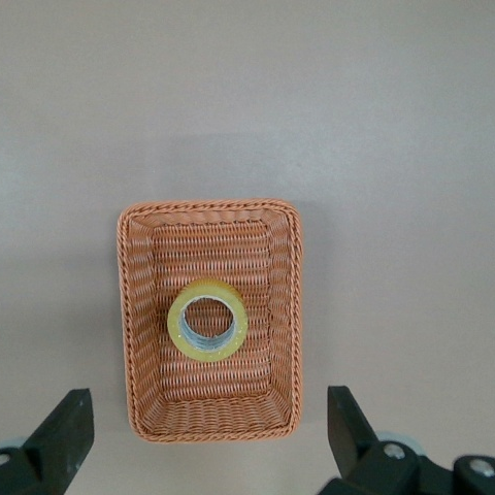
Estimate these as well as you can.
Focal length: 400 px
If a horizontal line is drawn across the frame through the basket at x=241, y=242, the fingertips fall below it.
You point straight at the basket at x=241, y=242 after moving 2 centimeters right and 2 centimeters up.
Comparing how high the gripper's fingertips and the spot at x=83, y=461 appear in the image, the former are higher.
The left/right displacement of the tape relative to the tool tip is 4 centimeters left.
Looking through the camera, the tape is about 56 centimeters away.
